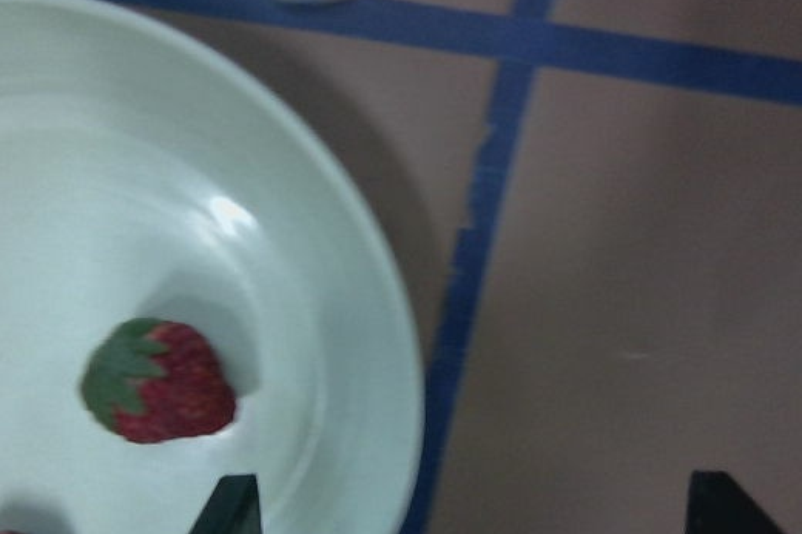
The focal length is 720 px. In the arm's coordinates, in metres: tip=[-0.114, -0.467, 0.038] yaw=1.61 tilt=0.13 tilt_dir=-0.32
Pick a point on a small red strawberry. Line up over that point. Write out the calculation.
Small red strawberry: at (155, 386)
Going straight down, the gripper lands at: (471, 406)
Gap right in the image ≈ -0.081 m
Gap up in the image ≈ 0.014 m
Image right, in the arm's axes = (cos(yaw), sin(yaw)) = (cos(1.61), sin(1.61)) = (-0.039, 0.999)
Image up, in the arm's axes = (-sin(yaw), cos(yaw)) = (-0.999, -0.039)
Move = gap right × image right + gap up × image up = -0.081 × (-0.039, 0.999) + 0.014 × (-0.999, -0.039) = (-0.011, -0.081) m
Goal = tip + move = (-0.114, -0.467) + (-0.011, -0.081) = (-0.125, -0.548) m
Length of the move = √((-0.011)² + (-0.081)²) = 0.082 m
Lined up before moving (within 0.02 m)? 0.082 ≥ 0.02, so no
